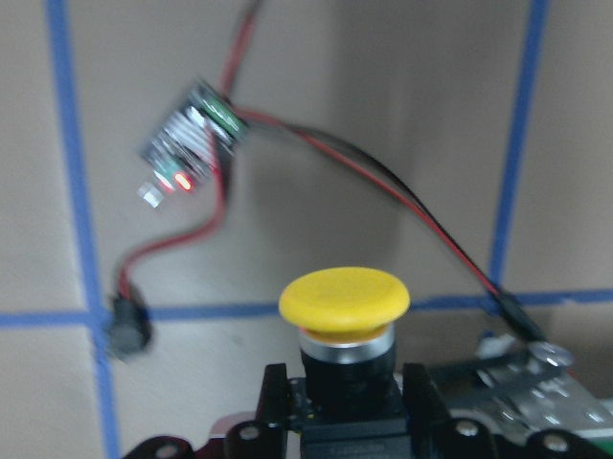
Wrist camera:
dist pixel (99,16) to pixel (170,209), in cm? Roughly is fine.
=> They're about 10 cm apart.
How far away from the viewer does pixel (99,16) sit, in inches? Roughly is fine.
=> It's 9 in away.
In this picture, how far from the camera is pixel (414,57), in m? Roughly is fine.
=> That's 0.24 m.
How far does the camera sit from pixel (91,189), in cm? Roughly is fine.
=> I'd say 24 cm.
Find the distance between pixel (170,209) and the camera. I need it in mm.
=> The camera is 247 mm from pixel (170,209).
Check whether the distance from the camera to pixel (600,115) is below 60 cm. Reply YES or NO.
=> YES
